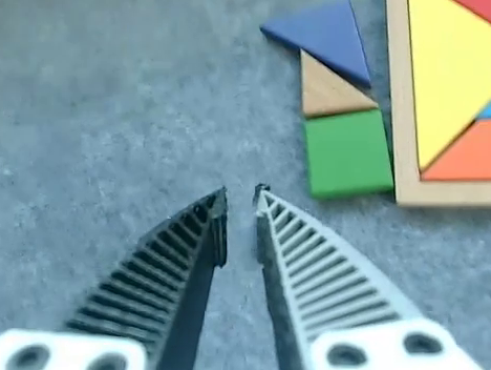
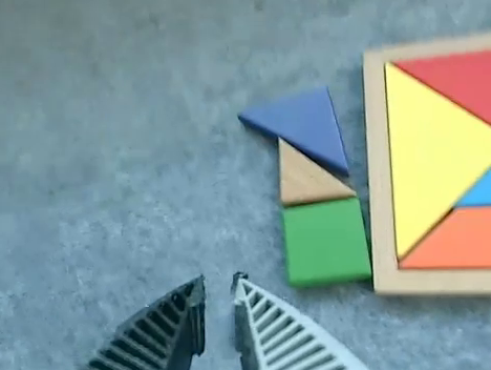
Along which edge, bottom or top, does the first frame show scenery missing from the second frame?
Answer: Bottom.
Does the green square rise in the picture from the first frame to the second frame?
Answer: No.
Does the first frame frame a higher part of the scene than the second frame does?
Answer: No.
